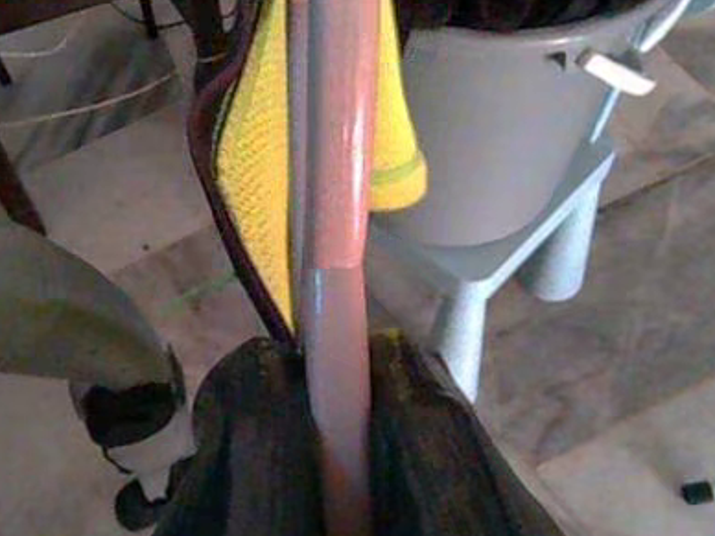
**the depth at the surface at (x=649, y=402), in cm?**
Approx. 100.7 centimeters.

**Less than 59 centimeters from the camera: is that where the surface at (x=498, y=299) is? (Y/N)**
N.

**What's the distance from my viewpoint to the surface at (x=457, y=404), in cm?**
Approx. 7.6 centimeters.

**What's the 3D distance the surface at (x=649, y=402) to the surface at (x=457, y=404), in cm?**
Approx. 101.4 centimeters.

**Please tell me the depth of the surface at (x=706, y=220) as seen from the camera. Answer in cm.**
Approx. 116.8 centimeters.

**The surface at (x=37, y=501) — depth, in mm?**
Approx. 922 millimeters.

